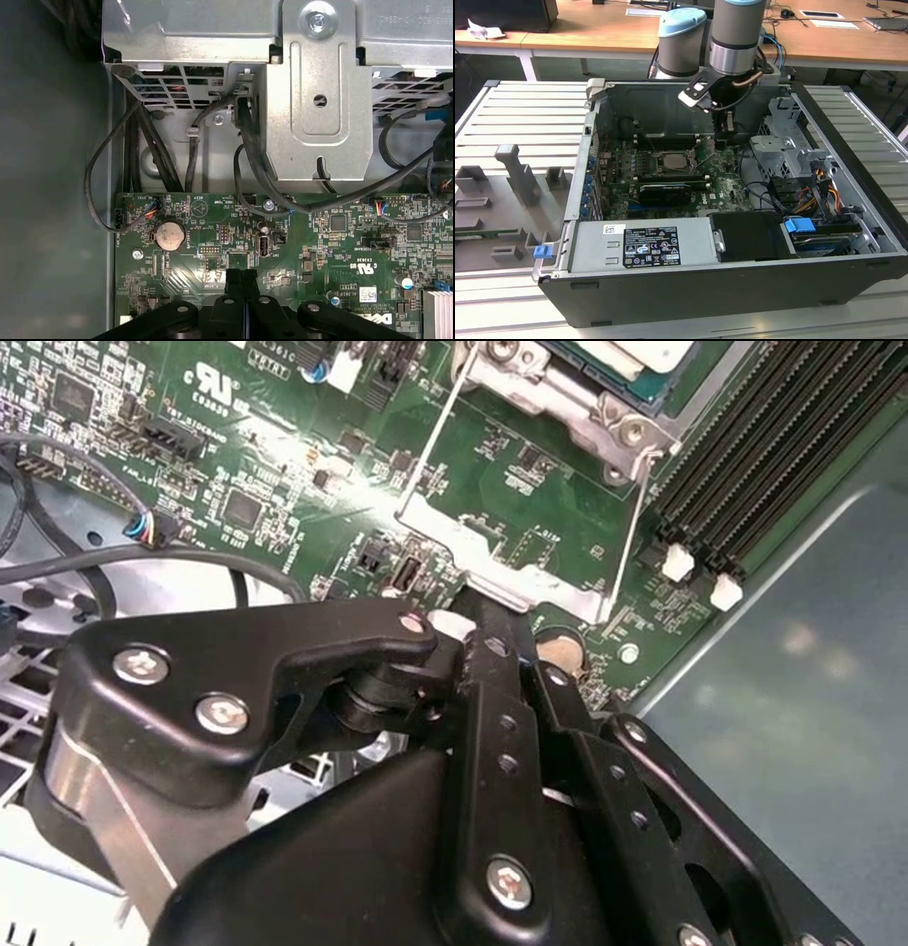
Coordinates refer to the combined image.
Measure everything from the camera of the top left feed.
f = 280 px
How wide does the hand have to open to take the coin battery near [171, 234]? Roughly is fine.
Probably around 2 centimeters.
